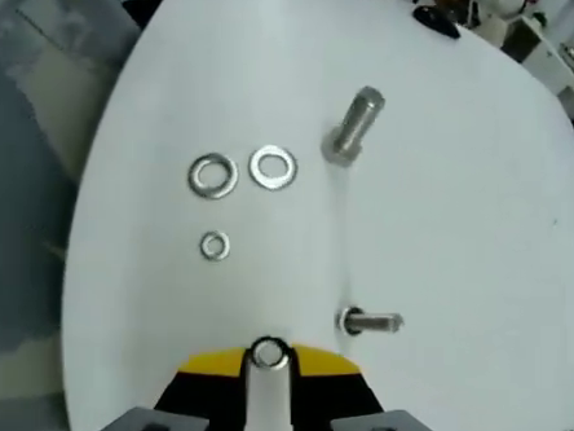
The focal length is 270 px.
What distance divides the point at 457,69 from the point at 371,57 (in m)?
0.18

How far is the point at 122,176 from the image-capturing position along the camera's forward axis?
179 millimetres

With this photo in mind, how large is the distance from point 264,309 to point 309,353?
73 mm

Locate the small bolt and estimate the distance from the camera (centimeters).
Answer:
[370, 322], 13.4 centimeters

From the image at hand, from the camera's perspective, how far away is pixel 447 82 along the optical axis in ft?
0.99

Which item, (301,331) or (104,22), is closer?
(301,331)

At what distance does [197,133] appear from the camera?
7.93 inches

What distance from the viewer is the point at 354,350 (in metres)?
0.17

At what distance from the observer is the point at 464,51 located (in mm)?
370

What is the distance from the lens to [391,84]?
10.47 inches

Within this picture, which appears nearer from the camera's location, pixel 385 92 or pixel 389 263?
pixel 389 263

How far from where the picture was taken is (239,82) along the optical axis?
228 mm

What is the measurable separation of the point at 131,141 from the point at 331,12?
0.32 metres

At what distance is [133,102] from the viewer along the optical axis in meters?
0.20

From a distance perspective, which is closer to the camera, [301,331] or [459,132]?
[301,331]

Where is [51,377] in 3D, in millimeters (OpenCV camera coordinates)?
(-180, 125, 123)

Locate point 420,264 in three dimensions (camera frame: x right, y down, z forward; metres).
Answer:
(0.107, 0.037, 0.197)

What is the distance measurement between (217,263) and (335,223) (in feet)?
0.28
